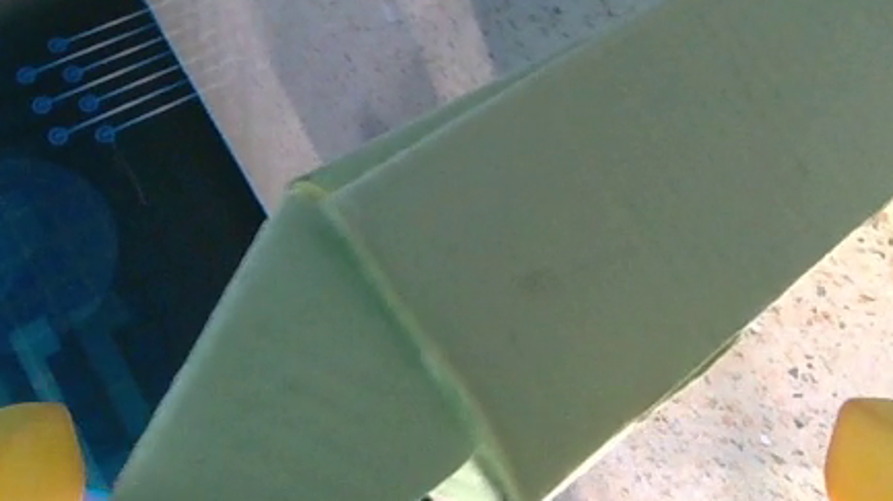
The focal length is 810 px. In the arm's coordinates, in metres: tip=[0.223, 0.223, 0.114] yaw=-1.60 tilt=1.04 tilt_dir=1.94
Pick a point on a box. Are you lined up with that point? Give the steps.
Box: at (646, 201)
Where the gripper would land if lowered straight down: (452, 446)
Offset right in the picture ≈ -0.006 m (as if seen from straight overhead; perspective puts the point's pixel right of the landing spot)
Offset up in the picture ≈ 0.017 m
Picture right, in the arm's axes = (cos(yaw), sin(yaw)) = (cos(-1.60), sin(-1.60)) = (-0.029, -1.000)
Picture up, in the arm's axes = (-sin(yaw), cos(yaw)) = (1.000, -0.029)
Move = offset right × picture right + offset up × picture up = -0.006 × (-0.029, -1.000) + 0.017 × (1.000, -0.029) = (0.017, 0.006) m
New position = tip + move = (0.223, 0.223) + (0.017, 0.006) = (0.240, 0.229) m
Distance to move = √(0.017² + 0.006²) = 0.018 m
Lined up (within 0.02 m)? 0.018 < 0.02, so yes
